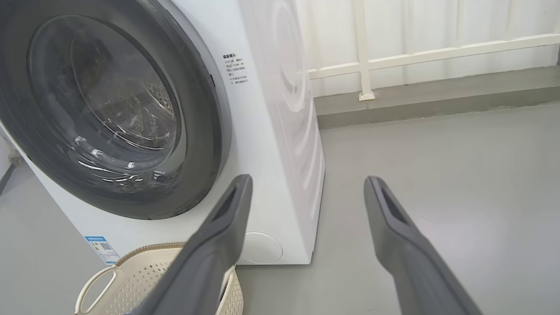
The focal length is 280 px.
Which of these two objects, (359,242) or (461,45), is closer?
(359,242)

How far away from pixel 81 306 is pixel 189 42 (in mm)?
524

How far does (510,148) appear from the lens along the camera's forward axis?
830 mm

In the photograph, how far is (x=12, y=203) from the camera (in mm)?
1323

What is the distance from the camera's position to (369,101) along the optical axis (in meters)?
1.225

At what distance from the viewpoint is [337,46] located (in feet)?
3.961

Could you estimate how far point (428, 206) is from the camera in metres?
0.724

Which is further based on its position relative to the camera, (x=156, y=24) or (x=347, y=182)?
(x=347, y=182)

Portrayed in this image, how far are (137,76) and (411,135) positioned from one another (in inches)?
35.83

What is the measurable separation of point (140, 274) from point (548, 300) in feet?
2.589

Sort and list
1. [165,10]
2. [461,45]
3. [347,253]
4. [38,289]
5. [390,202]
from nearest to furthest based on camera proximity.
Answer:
[390,202] < [165,10] < [347,253] < [38,289] < [461,45]

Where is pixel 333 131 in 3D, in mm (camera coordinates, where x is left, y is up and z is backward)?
(-231, 112, -1222)

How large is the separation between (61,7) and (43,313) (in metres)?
0.738

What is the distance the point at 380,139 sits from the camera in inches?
42.26

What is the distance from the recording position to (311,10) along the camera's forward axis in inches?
45.31

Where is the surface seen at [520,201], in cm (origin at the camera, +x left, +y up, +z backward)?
(-58.2, -10.8, -65.9)

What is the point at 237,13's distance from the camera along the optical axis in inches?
15.00

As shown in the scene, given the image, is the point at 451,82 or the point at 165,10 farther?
the point at 451,82

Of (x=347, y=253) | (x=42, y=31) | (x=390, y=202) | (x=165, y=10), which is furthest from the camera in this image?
(x=347, y=253)

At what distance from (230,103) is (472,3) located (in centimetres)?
107.6

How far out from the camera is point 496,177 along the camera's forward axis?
2.447 feet

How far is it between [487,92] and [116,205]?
49.22 inches

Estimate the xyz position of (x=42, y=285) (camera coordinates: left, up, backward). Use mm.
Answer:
(654, -353, -833)
